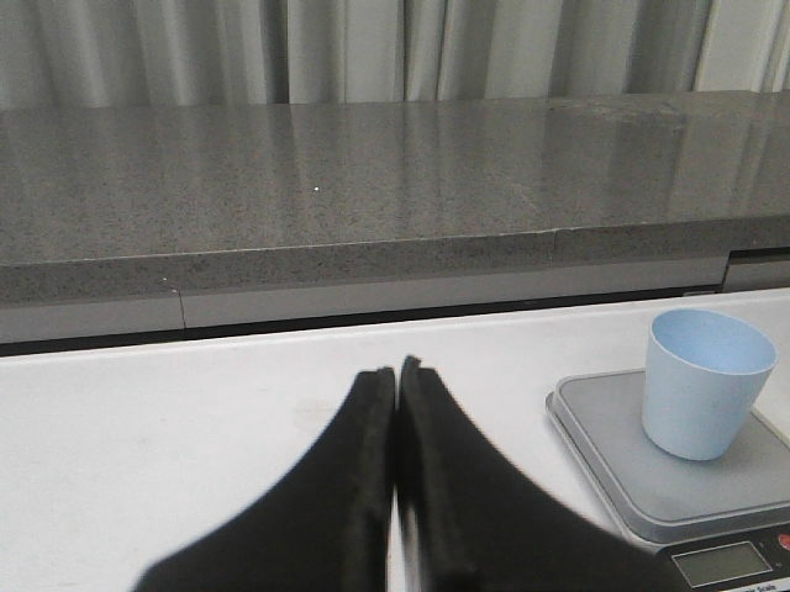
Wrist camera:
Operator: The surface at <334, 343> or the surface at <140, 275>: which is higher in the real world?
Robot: the surface at <140, 275>
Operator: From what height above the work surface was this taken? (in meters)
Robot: around 0.34 m
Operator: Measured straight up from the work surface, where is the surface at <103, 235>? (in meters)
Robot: around 0.09 m
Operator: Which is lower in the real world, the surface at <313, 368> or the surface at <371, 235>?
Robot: the surface at <313, 368>
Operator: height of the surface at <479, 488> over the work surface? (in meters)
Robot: around 0.28 m
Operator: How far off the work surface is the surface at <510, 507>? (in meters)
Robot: around 0.29 m
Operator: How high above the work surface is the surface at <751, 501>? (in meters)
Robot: around 0.04 m
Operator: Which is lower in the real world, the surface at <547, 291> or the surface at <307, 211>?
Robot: the surface at <547, 291>
